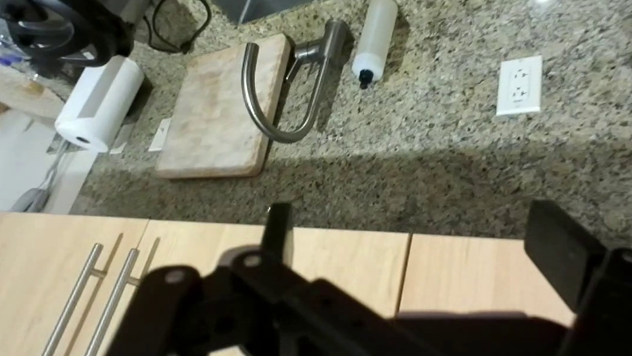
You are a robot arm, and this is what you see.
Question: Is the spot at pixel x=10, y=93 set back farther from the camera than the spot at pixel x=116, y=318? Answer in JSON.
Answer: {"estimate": true}

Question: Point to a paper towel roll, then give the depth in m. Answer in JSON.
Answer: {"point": [101, 104], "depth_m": 1.38}

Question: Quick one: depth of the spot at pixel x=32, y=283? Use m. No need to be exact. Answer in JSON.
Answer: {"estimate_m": 0.74}

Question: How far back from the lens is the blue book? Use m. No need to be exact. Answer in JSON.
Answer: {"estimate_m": null}

